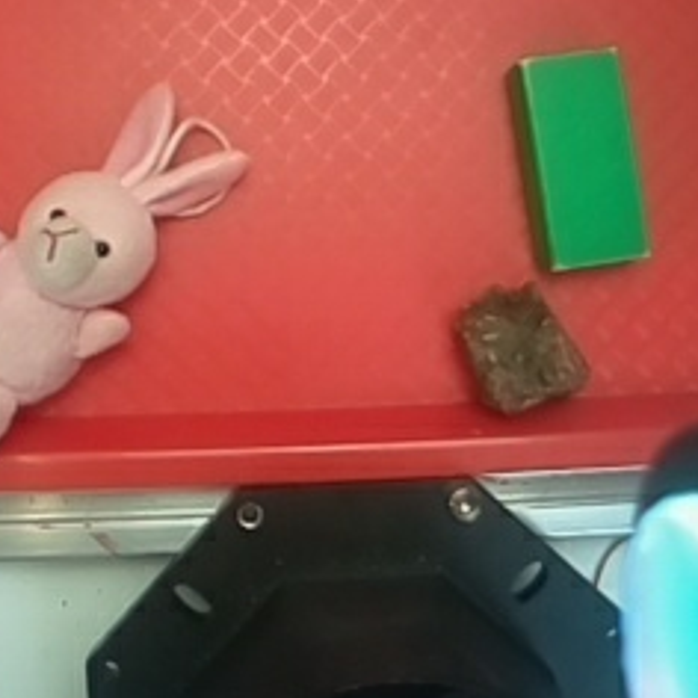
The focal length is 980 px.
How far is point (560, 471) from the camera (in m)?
0.275
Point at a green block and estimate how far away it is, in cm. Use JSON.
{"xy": [578, 161], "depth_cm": 27.8}
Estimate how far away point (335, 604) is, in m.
0.246
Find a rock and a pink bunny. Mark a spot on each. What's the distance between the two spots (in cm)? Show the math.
Rock: pixel (519, 347), depth ≈ 26.5 cm
Pink bunny: pixel (63, 270), depth ≈ 25.6 cm
Gap across the image ≈ 12.3 cm
Depth gap = 26.5 − 25.6 = 0.9 cm
Total distance = √(gap across the image² + depth gap²) = √(12.3² + 0.9²) = 12.3 cm
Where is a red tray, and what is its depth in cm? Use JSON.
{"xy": [279, 442], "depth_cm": 27.4}
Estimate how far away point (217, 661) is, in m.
0.255
